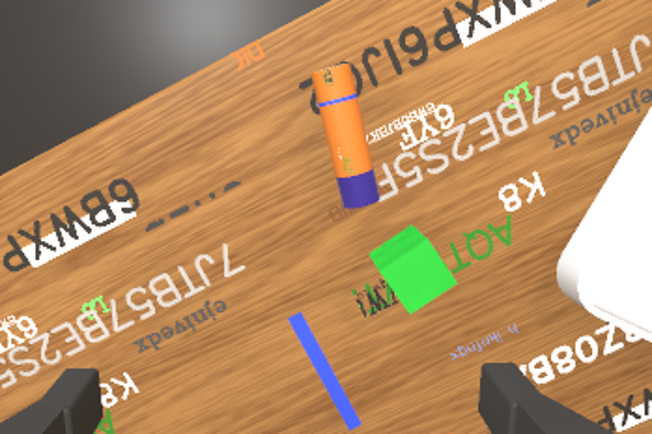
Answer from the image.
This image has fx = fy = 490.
fingertips to the battery = Right: 1 inch, up: 2 inches and forward: 4 inches.
fingertips to the point at <236, 64> = Left: 1 inch, up: 4 inches and forward: 5 inches.
fingertips to the point at <570, 90> = Right: 5 inches, up: 3 inches and forward: 5 inches.
